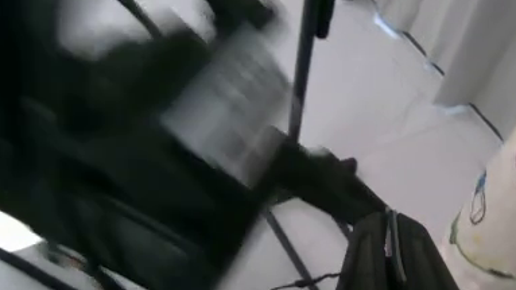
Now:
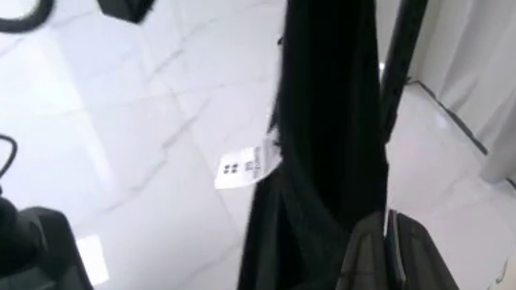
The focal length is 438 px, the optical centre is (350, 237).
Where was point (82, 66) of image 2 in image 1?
out of view
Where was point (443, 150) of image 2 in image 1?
[397, 70]
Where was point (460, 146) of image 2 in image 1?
[414, 65]
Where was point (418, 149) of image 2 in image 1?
[368, 68]
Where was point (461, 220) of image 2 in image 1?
[417, 146]
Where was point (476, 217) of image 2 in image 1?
[433, 143]
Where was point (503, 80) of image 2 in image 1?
out of view
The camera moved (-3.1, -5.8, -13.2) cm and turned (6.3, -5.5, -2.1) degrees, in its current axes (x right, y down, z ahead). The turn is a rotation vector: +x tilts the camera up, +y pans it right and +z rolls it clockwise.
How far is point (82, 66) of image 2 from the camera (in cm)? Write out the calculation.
In image 1: out of view, so can't triangulate
Estimated depth ≈ 149.3 cm
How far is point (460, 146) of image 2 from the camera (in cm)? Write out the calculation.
In image 1: (414, 65)
Lens distortion: small
Corrected for the turn = (414, 65) rotated by (-6.3, 5.5, 2.1) degrees = (460, 119)
Parallax in y = 119 - 146 = -27 px
Pixels from centre = 119 - 237 = -118 px
Depth = (focal length * move down - pixels from centre * move ahead) / parallax = (438 * (-5.8) - (-118) * (-13.2)) / (-27) = (-2540.4 - 1557.6) / (-27) = -4098 / (-27) = 151.8 cm
